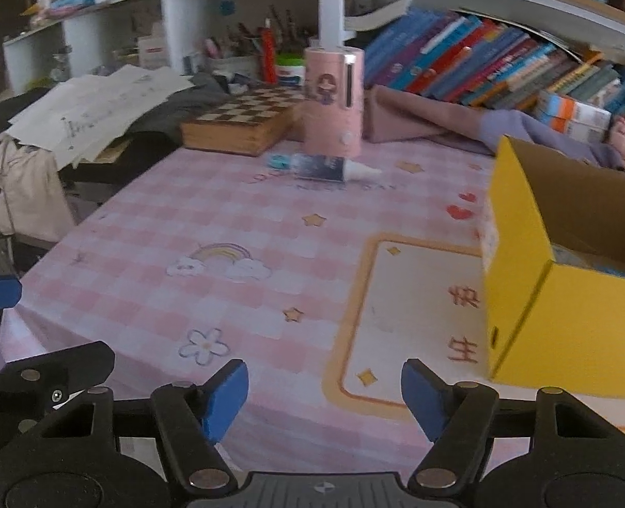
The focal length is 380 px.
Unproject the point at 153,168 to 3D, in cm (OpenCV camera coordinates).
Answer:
(-25.0, -13.6, 56.4)

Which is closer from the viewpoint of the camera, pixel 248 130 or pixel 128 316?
pixel 128 316

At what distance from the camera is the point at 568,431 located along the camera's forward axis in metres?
0.065

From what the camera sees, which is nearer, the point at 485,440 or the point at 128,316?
the point at 485,440

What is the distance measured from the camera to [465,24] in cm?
61.2

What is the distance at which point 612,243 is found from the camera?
1.197ft

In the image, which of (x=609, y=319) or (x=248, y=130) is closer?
(x=609, y=319)

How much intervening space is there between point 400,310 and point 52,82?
128.7 cm

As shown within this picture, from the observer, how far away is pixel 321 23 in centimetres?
62.1

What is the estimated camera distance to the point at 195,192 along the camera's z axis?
49.6 cm

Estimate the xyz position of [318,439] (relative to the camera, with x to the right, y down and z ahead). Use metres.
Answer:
(0.004, 0.131, 0.251)

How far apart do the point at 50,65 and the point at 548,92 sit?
4.779 ft

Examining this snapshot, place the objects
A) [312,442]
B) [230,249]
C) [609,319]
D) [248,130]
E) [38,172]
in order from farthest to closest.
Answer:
[38,172], [248,130], [230,249], [312,442], [609,319]

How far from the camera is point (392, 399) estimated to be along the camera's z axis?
0.840 ft

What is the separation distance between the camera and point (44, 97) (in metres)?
0.692

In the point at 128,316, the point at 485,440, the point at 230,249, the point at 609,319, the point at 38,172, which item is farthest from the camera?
the point at 38,172

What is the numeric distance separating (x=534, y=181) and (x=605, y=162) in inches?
14.95

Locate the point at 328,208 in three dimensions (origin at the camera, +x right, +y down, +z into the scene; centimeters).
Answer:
(1.9, -5.5, 45.7)

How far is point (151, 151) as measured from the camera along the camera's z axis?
1.961 feet

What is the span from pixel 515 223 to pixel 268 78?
634 mm

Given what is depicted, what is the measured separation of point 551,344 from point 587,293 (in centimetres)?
4.9

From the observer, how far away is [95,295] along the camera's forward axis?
1.119 feet

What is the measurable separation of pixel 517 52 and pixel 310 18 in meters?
0.527
